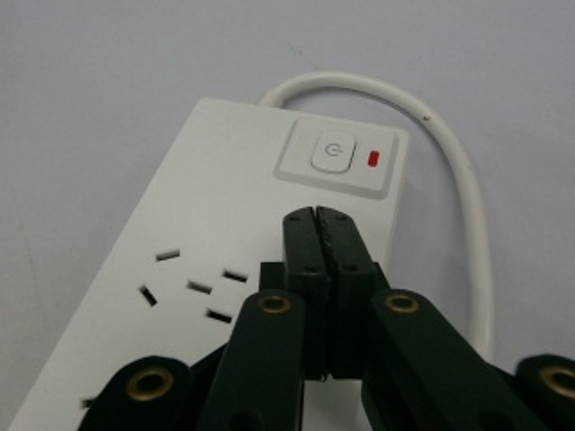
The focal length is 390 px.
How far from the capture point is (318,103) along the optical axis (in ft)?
0.602

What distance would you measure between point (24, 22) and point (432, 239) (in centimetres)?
27.7

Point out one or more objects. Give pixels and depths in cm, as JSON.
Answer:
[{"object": "white power button", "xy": [333, 151], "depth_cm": 13.5}, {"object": "strip", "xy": [207, 207], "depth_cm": 12.9}, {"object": "red light", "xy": [372, 160], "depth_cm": 13.2}]

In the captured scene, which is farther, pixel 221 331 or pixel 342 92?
pixel 342 92

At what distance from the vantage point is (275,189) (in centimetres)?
13.1

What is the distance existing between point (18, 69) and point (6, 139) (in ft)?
0.184

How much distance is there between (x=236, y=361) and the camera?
56 mm

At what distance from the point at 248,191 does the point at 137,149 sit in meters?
0.076

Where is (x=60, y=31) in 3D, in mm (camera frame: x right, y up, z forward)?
(-140, 113, 236)

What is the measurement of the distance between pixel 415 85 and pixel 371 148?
0.235 ft

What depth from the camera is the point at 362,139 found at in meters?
0.137

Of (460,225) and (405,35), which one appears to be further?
(405,35)

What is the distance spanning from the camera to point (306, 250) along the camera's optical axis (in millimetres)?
83

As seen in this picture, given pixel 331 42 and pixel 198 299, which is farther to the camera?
pixel 331 42

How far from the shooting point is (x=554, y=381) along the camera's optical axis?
0.055 metres

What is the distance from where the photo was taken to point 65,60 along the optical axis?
22.0 centimetres

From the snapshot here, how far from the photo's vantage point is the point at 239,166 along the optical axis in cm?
13.7

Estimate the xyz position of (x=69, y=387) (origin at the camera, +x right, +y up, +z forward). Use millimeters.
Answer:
(-59, -46, 103)
